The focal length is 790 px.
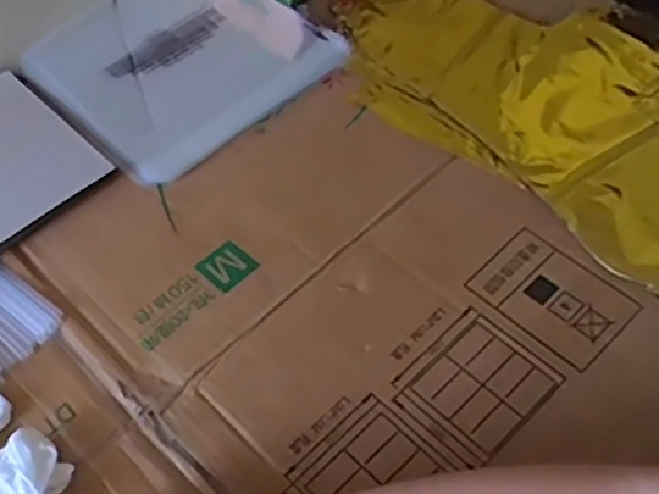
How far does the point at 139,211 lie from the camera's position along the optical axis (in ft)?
1.922

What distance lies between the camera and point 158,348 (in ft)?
1.674

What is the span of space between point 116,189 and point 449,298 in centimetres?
26.1

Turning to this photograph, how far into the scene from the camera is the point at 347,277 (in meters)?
0.541

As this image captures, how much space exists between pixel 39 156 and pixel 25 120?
0.042m

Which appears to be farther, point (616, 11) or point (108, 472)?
point (616, 11)

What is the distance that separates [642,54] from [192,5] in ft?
1.385

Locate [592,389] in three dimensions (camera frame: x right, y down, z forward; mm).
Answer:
(158, 87, 499)

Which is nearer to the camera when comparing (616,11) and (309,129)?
(309,129)

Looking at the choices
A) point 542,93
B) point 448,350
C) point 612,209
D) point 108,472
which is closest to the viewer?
point 108,472

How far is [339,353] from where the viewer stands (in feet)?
1.667

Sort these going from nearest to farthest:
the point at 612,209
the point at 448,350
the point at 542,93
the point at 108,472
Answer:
1. the point at 108,472
2. the point at 448,350
3. the point at 612,209
4. the point at 542,93

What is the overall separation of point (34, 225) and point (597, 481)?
0.418 meters

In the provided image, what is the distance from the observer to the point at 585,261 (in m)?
0.554

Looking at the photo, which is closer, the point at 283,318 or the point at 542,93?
the point at 283,318

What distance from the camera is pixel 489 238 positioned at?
0.565 m

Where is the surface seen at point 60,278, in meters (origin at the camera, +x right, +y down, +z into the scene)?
(-0.191, 0.022, 0.548)

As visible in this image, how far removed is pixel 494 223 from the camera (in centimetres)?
57.2

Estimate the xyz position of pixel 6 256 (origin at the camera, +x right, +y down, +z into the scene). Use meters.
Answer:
(-0.235, 0.007, 0.558)

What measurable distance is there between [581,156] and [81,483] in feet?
1.353

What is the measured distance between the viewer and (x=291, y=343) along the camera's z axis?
511 millimetres

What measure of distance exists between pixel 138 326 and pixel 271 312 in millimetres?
90

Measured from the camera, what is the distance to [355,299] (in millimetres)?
532
